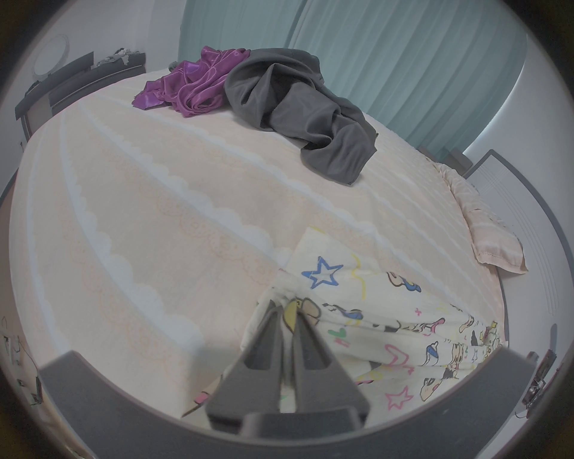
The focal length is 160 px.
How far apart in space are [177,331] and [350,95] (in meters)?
1.567

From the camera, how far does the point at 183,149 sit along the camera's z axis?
139 millimetres

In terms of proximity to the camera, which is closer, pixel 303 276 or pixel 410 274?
pixel 303 276

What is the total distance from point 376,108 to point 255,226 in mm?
1497

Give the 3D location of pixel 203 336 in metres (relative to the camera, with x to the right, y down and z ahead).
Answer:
(-0.045, 0.059, 0.069)

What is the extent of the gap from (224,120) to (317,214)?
20.1 centimetres

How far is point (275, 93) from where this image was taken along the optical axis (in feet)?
0.616

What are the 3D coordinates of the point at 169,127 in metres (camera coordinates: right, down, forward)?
(-0.156, -0.138, 0.155)

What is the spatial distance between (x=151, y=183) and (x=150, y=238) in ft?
0.184

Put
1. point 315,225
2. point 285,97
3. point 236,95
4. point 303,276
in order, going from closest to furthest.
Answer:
point 303,276 < point 315,225 < point 236,95 < point 285,97

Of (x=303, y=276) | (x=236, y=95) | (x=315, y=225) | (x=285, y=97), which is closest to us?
(x=303, y=276)

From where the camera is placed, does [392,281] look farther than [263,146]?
No

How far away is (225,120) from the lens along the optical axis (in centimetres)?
19.5

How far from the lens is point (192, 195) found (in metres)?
0.114

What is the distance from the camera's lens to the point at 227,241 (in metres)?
0.104

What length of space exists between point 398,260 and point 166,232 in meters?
0.213

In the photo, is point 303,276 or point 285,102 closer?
point 303,276

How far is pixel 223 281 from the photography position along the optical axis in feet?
0.294

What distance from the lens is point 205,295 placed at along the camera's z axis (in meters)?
0.082

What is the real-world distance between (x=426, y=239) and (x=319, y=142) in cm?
21.5

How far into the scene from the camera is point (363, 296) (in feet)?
0.341

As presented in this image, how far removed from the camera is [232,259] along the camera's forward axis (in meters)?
0.099

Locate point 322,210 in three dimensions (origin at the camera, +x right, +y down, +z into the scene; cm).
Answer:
(3.6, -1.9, 14.7)
